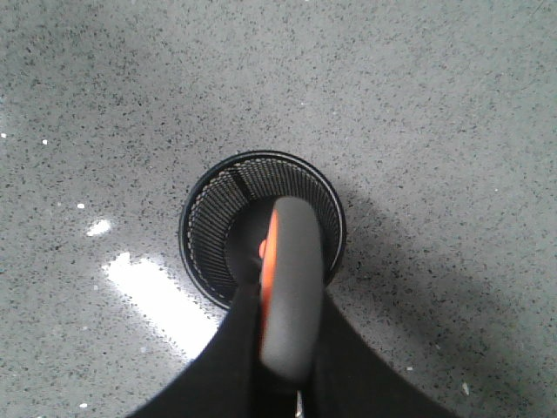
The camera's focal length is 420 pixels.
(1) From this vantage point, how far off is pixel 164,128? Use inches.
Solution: 13.6 in
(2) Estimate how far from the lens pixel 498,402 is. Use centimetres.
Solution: 28.7 cm
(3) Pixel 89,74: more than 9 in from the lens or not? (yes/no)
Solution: yes
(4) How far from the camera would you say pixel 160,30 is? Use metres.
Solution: 0.367 m
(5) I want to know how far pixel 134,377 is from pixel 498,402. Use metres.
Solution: 0.250 m
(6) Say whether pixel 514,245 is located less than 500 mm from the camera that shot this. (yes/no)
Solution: yes
